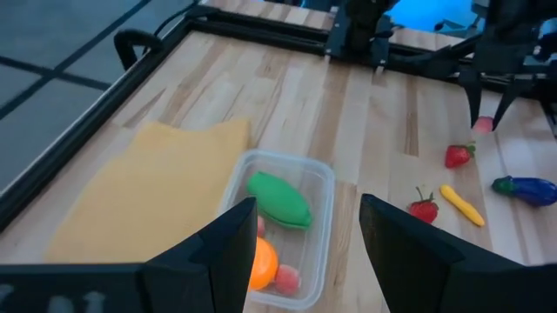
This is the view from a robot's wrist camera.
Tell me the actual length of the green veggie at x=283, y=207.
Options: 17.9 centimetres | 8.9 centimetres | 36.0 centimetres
8.9 centimetres
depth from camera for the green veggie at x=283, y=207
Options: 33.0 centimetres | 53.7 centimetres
33.0 centimetres
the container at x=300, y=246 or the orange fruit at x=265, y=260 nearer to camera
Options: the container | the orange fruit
the orange fruit
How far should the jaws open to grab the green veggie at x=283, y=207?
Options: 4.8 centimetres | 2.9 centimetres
4.8 centimetres
